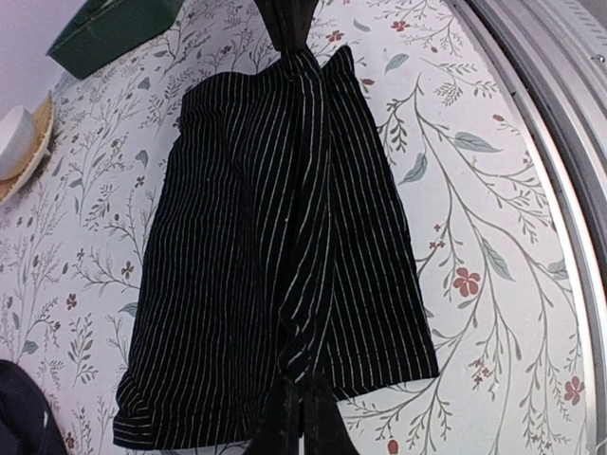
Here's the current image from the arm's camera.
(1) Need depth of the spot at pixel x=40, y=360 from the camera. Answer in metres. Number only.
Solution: 0.225
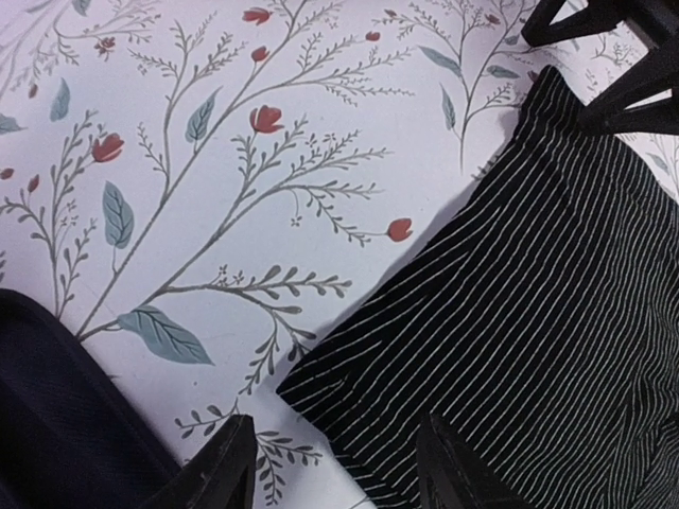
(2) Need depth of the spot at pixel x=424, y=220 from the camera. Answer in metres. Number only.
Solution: 0.146
